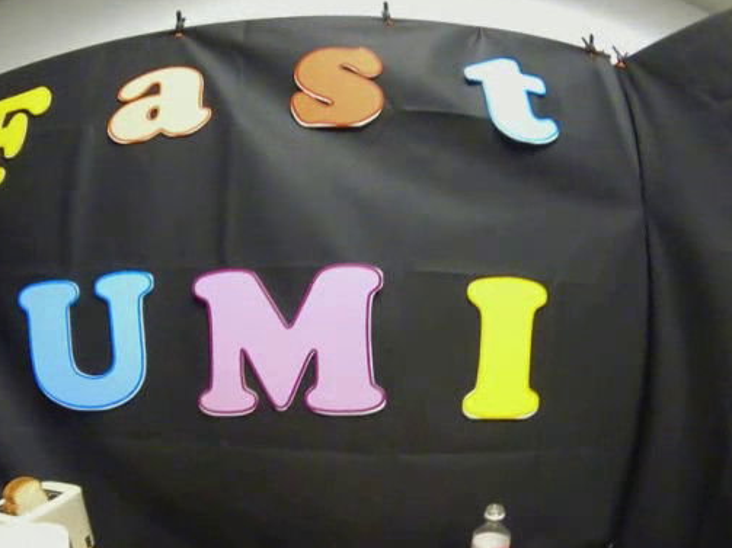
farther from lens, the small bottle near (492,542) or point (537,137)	point (537,137)
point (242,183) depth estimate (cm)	88.3
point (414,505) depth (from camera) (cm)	79.4
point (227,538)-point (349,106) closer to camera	point (227,538)
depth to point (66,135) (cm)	87.9
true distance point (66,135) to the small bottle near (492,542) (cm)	125.3
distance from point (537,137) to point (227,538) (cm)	118.5
